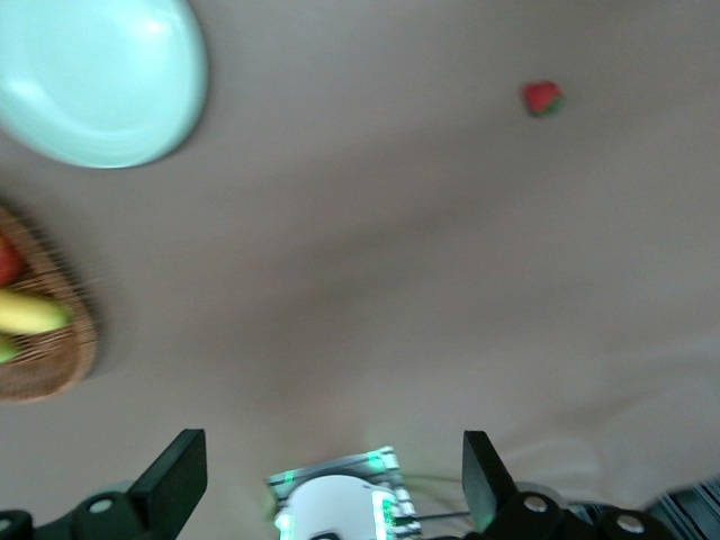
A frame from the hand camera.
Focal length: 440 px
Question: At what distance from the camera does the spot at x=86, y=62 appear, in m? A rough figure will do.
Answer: 0.40 m

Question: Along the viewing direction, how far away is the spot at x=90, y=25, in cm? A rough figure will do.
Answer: 38 cm

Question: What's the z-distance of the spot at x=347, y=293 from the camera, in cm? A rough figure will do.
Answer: 53 cm

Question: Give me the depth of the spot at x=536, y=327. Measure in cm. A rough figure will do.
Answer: 58 cm

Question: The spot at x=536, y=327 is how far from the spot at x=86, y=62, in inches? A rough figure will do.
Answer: 23 in

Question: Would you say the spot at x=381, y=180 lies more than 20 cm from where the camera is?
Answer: Yes

